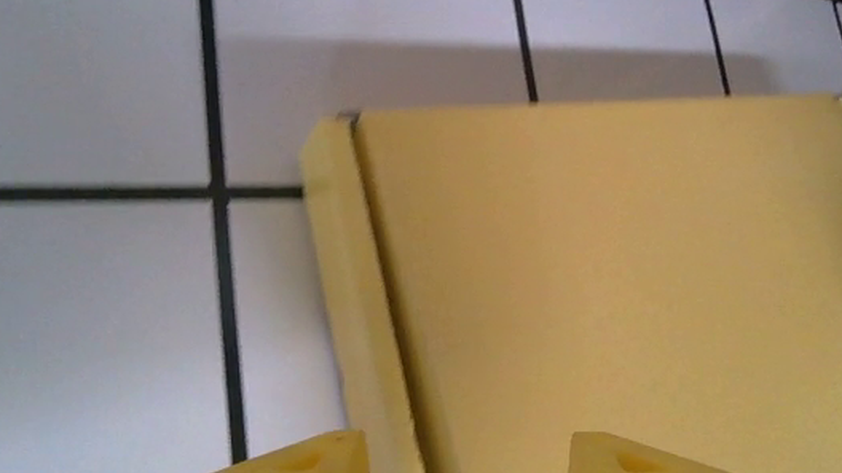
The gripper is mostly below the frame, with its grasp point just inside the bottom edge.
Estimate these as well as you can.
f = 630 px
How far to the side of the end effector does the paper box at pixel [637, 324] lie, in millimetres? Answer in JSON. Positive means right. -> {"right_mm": 44}
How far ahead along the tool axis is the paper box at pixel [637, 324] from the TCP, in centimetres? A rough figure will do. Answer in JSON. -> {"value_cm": 7}
